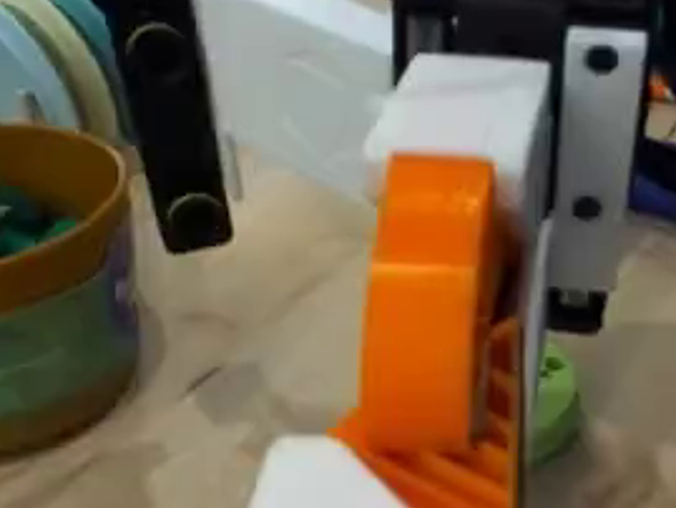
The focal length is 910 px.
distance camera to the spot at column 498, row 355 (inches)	6.5
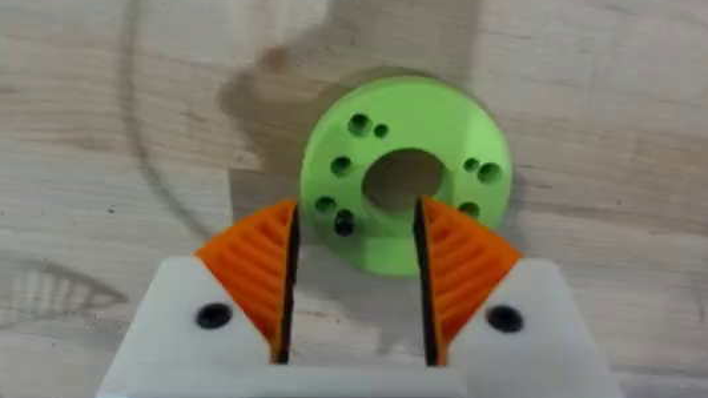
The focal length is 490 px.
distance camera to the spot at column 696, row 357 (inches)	10.8
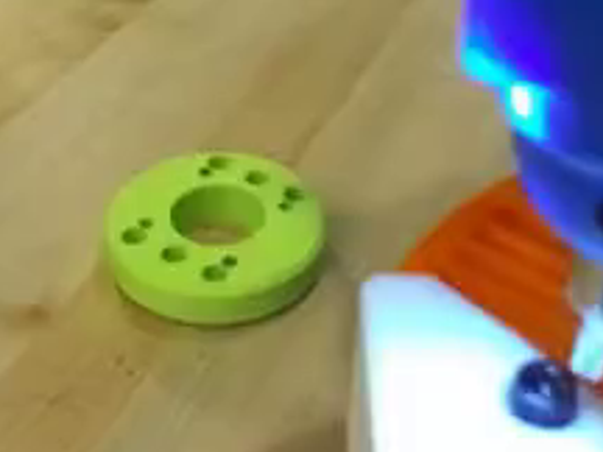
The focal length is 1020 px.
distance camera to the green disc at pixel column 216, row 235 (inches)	16.7
